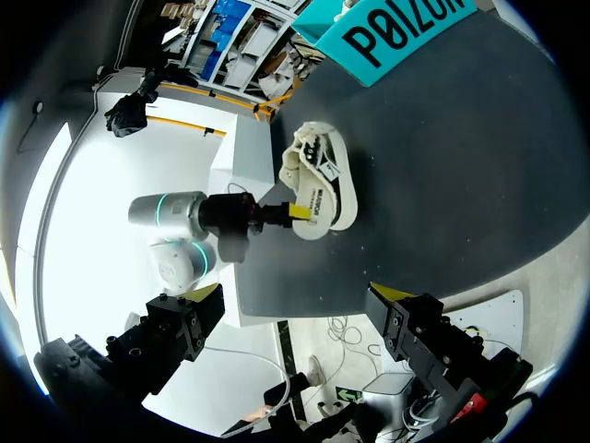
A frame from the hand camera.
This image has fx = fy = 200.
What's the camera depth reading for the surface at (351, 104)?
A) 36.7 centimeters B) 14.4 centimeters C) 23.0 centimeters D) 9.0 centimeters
A
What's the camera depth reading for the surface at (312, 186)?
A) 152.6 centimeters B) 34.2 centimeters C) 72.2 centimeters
B
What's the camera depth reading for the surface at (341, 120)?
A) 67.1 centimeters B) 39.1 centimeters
B
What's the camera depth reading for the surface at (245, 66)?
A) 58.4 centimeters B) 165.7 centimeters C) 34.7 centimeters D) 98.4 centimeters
B
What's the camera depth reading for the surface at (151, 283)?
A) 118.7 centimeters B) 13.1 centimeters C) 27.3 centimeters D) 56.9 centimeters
A
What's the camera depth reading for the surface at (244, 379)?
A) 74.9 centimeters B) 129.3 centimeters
B
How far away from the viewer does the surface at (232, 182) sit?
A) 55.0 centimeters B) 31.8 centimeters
A
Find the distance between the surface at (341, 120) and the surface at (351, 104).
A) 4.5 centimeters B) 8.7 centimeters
A
